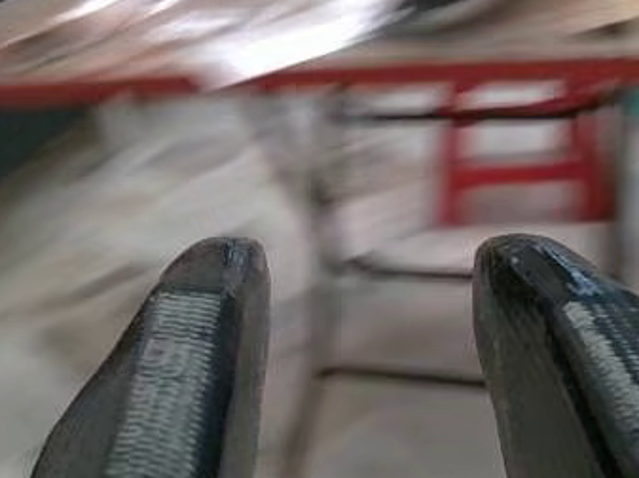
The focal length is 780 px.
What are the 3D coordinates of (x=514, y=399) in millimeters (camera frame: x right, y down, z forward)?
(22, 18, 87)

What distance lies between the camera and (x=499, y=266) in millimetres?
91

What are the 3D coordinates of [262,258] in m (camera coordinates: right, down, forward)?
(-0.007, 0.002, 0.096)

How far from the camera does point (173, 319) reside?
70 millimetres

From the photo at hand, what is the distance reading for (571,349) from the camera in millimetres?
70

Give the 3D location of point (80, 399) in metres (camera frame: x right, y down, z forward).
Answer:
(-0.021, 0.014, 0.067)

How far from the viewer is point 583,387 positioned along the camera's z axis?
6.6 cm

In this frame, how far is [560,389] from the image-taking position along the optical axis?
7.0 cm

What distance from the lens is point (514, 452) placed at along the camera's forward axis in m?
0.088

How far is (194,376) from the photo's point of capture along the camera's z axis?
6.5 centimetres

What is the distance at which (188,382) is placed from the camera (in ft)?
0.210

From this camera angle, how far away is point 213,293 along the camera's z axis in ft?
0.243
